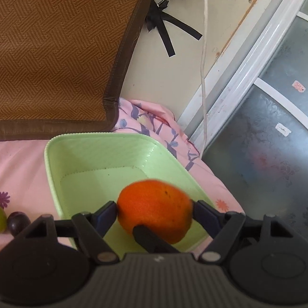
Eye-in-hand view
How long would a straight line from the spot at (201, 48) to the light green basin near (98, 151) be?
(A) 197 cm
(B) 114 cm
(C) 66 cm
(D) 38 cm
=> D
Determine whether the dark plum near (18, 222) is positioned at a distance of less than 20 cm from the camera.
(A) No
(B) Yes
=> B
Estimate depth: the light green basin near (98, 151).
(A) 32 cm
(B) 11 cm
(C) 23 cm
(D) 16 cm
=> C
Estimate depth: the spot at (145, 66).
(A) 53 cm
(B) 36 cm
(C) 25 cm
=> B
